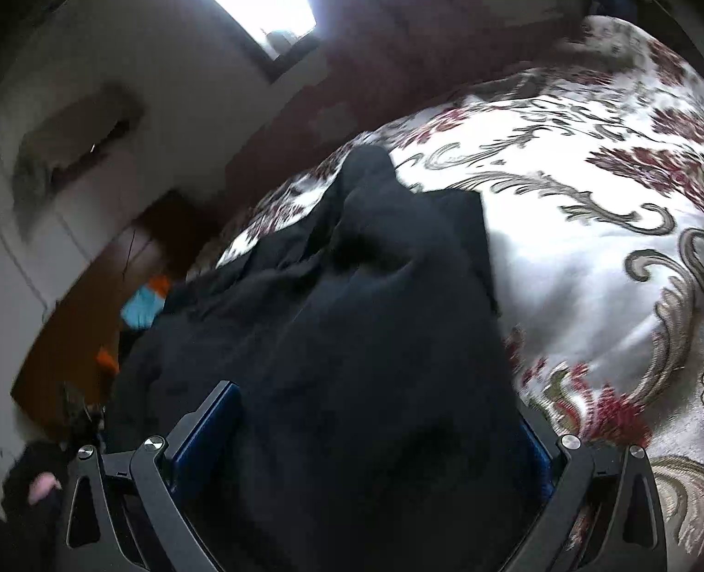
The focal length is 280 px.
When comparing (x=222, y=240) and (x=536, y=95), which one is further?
(x=222, y=240)

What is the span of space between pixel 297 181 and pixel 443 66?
0.65 m

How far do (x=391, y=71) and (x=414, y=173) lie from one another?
2.752 ft

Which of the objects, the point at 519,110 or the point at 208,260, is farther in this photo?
the point at 208,260

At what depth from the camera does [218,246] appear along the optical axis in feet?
4.21

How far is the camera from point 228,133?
1131 mm

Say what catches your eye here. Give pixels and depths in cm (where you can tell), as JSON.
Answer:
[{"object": "garment", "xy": [358, 322]}, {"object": "bedspread", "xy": [588, 249], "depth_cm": 8.0}]

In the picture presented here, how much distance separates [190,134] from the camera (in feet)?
3.77

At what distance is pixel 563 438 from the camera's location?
2.19 inches

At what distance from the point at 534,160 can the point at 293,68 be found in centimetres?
112.3

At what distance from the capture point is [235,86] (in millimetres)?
952

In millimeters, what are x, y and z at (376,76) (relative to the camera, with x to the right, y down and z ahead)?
(79, -739, 794)

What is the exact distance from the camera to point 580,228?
8.9 cm

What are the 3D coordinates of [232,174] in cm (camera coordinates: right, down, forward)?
(-61.7, -58.2, 129.3)

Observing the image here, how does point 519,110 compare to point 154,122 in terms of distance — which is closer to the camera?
point 519,110

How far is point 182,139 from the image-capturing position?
1.17m

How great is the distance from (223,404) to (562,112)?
1.355 ft

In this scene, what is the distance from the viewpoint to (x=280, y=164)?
1206 millimetres
